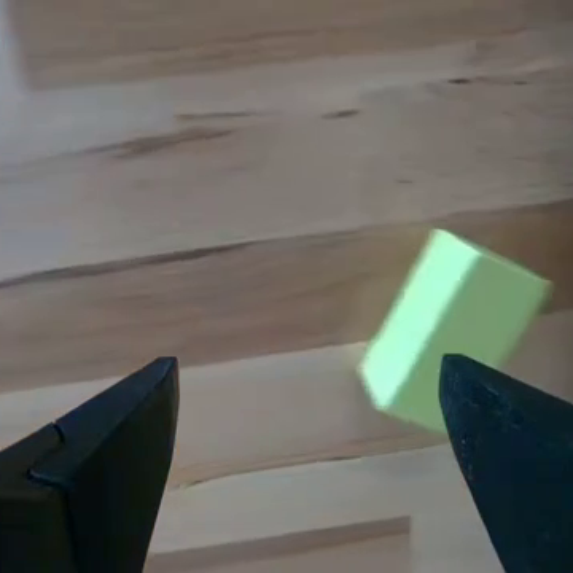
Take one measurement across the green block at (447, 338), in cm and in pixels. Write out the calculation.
Real size ~ 6.2 cm
Endpoints: (401, 419), (495, 255)
Size in the image = sqrt((495 - 401)**2 + (419 - 255)**2) = 189 px
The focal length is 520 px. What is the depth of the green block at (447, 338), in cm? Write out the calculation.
Depth = focal length * real size / size in the image = 520 * 6.2 / 189 = 17.1 cm
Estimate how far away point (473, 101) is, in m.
0.166
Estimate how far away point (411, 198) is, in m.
0.176
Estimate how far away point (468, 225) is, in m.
0.181
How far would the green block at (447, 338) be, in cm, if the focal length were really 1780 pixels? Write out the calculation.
Depth = focal length * real size / size in the image = 1780 * 6.2 / 189 = 58.4 cm
